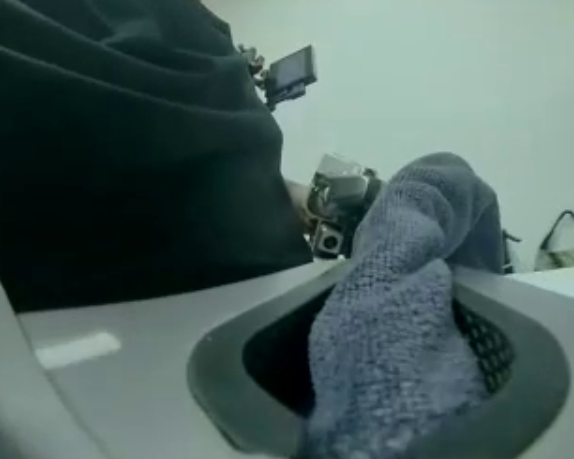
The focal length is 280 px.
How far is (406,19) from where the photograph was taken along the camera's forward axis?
2.508 ft

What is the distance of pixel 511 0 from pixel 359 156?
31.25 inches

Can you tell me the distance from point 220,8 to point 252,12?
0.32 meters

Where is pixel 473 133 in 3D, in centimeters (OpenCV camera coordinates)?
(55.9, -26.4, 70.2)

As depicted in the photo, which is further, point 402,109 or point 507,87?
point 402,109

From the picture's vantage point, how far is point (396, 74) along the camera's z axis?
0.82m

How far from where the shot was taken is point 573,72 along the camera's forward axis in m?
0.46

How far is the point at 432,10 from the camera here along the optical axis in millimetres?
697

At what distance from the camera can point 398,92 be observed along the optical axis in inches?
32.73

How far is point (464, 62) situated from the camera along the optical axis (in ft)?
2.21

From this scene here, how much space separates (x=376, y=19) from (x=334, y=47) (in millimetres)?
204

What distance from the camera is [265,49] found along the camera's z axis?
1.18 meters

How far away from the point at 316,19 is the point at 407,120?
0.64 meters

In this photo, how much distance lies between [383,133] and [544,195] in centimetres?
56.3

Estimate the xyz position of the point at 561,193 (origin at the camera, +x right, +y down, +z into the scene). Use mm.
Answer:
(759, -37, 569)

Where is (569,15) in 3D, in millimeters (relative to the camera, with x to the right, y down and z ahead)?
(865, -620, 413)

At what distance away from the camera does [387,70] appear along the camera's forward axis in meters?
0.84

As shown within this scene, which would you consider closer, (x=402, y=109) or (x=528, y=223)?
(x=528, y=223)

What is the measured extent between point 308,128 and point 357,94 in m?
0.24

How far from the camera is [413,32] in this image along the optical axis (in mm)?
757
